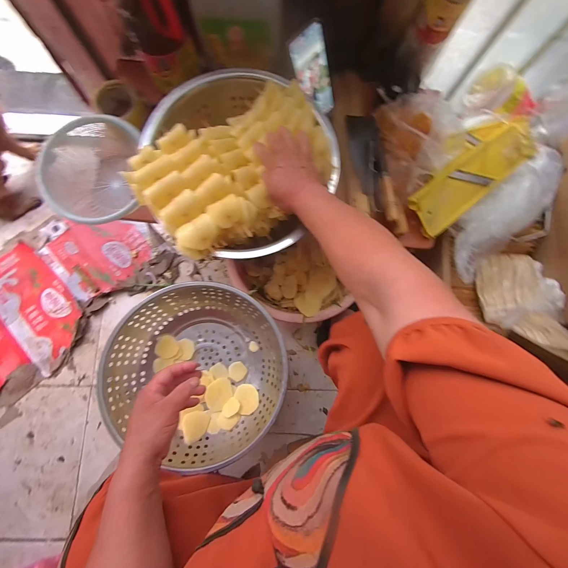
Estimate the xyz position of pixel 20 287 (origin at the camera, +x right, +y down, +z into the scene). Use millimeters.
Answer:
(-793, 10, 774)

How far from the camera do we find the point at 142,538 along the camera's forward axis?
0.280 m

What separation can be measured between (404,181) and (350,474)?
1.806ft

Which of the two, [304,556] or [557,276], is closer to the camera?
[304,556]

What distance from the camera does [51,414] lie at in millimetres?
723

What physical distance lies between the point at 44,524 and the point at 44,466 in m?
0.142

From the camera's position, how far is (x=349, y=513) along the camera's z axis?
0.665 feet

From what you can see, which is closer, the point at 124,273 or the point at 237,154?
the point at 237,154

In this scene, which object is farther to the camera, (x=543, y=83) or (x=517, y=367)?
(x=543, y=83)

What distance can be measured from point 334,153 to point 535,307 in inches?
23.32

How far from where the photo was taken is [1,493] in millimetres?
668

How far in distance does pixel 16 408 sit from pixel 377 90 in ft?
4.123

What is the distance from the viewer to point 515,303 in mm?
622

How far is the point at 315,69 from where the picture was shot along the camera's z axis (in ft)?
1.640

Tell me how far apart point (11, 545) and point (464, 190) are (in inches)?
55.81

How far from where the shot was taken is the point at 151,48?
0.476 m

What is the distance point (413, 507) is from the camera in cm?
18.0

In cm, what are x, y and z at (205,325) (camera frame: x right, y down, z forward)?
(-17.8, 9.4, 58.7)

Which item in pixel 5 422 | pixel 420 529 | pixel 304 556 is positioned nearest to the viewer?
pixel 420 529

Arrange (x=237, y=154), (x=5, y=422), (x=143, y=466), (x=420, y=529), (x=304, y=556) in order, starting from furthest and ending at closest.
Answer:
1. (x=5, y=422)
2. (x=237, y=154)
3. (x=143, y=466)
4. (x=304, y=556)
5. (x=420, y=529)

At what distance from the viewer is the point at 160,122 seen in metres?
0.472

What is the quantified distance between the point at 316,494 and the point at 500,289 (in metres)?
0.682

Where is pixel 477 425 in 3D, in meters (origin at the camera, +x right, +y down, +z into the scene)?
(0.125, 0.091, 0.166)
